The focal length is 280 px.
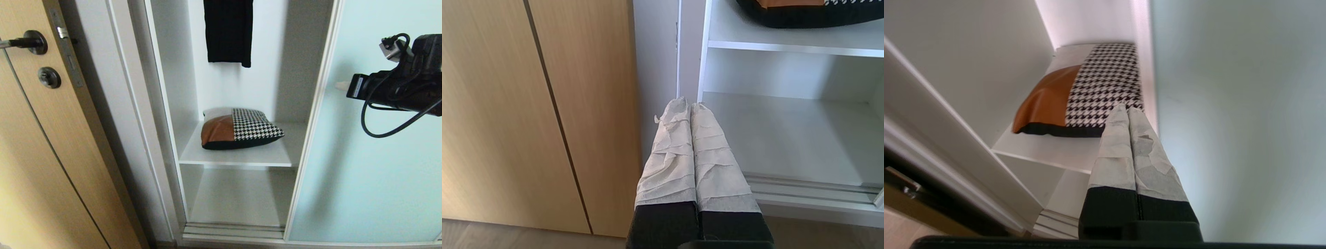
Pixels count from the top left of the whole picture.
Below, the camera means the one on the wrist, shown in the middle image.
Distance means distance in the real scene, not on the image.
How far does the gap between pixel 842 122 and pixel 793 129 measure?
0.752 feet

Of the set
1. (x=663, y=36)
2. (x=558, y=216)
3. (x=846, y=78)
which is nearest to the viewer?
(x=663, y=36)

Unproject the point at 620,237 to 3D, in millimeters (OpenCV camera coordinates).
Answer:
(-137, 359, 893)

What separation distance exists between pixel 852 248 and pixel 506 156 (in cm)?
101.0

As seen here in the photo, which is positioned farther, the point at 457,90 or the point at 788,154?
the point at 788,154

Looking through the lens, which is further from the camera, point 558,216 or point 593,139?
point 558,216

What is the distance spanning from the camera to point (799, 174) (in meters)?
0.986

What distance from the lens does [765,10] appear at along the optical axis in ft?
2.311

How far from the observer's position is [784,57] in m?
1.210

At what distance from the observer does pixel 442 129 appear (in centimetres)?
61.4

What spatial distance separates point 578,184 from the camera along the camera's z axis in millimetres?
691

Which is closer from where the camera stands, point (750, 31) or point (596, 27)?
point (596, 27)

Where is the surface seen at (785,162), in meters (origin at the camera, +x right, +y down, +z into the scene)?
(0.444, 0.136, 1.026)

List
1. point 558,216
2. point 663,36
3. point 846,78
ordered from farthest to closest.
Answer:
point 846,78 > point 558,216 > point 663,36

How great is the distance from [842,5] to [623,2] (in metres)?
0.584

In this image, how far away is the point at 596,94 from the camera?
0.509 m

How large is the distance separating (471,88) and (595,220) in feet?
1.572

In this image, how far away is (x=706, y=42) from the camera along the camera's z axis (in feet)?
2.307

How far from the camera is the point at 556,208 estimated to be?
78.0 centimetres

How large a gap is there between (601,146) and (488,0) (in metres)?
0.325

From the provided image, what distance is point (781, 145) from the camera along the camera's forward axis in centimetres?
109.0

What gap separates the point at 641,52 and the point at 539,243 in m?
0.697

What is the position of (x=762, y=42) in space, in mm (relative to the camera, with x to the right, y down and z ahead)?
(246, -205, 699)
